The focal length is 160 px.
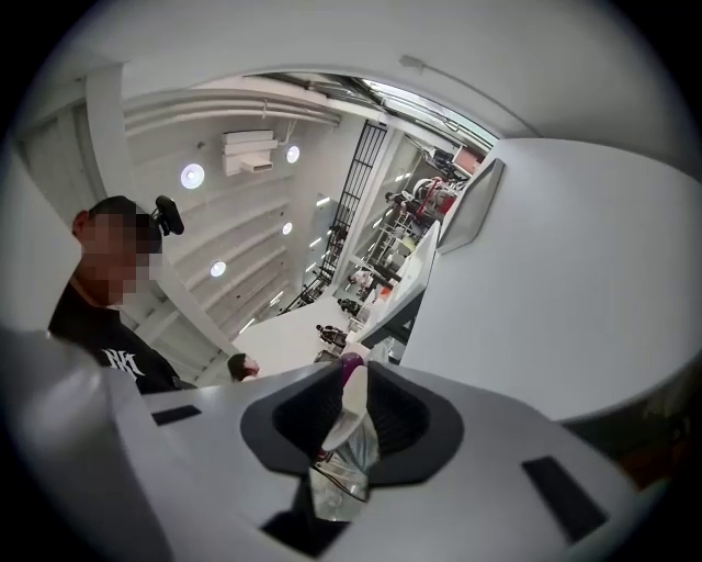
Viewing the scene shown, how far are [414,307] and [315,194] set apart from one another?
6.290 m

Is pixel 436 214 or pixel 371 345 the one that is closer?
pixel 371 345

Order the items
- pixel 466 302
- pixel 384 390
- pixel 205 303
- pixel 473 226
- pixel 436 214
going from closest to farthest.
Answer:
pixel 384 390
pixel 466 302
pixel 473 226
pixel 436 214
pixel 205 303

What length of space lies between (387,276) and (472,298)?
2.850ft

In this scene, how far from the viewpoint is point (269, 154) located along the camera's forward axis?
385.0cm

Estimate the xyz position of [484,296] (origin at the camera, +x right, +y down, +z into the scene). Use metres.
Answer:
(0.244, 0.027, 0.261)

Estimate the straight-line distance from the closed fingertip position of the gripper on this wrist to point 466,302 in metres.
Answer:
0.323

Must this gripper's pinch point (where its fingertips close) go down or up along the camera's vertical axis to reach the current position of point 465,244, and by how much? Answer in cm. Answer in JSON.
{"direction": "up", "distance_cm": 17.5}

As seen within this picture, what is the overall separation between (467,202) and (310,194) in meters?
6.293

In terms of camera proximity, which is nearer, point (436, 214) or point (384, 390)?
point (384, 390)

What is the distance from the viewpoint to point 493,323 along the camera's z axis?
0.205 meters

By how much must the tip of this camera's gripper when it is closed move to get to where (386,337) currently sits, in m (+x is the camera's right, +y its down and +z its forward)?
(0.221, 0.301, 0.917)

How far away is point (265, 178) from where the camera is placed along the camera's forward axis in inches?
171.38

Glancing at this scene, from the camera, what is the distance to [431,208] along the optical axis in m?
1.902

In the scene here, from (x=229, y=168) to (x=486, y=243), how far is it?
5218 mm

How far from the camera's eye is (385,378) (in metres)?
0.077

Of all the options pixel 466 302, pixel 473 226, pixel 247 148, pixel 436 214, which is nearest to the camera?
pixel 466 302

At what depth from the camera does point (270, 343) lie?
431.3 cm

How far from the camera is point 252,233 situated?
4.974m

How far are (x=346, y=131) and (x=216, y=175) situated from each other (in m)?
4.116

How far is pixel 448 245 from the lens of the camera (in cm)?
55.2

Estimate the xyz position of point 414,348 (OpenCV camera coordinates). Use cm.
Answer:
(16.6, 18.1, 42.1)

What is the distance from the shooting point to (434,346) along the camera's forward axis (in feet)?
1.086

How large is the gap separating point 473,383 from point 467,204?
0.705 meters

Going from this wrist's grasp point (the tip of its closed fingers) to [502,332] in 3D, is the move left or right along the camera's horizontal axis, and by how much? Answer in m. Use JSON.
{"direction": "right", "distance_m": 0.213}

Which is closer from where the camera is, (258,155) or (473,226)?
(473,226)

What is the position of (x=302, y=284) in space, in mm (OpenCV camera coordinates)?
(-2357, 104, 7381)
